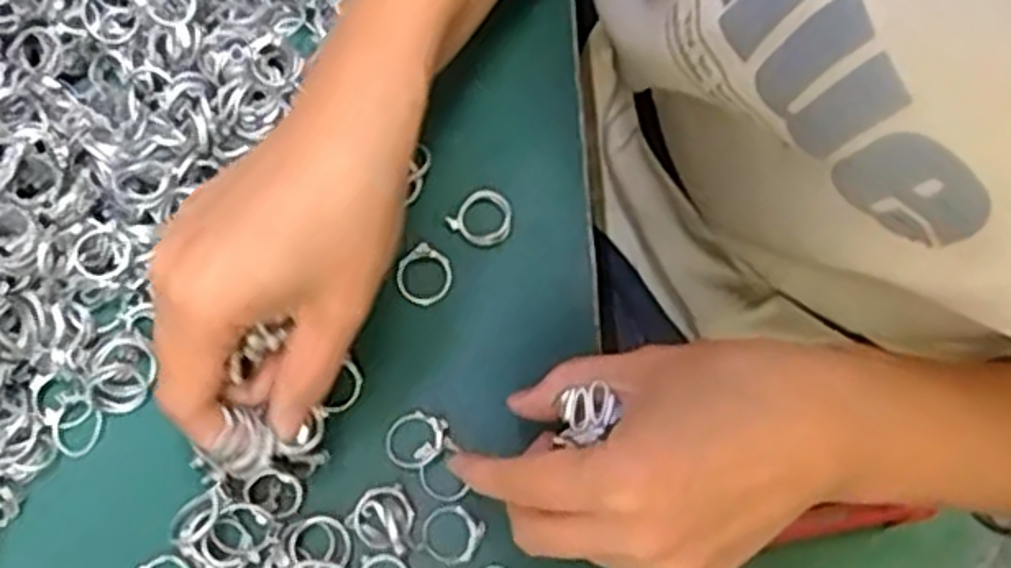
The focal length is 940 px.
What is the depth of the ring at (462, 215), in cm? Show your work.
Endpoints: (464, 239), (507, 198)
Physical size ≈ 2.4 cm
Size in pixels = √((507 - 464)² + (239 - 198)²) = 59 px
Depth = focal length · physical size / size in pixels = 940 · 2.4 / 59 = 38.2 cm
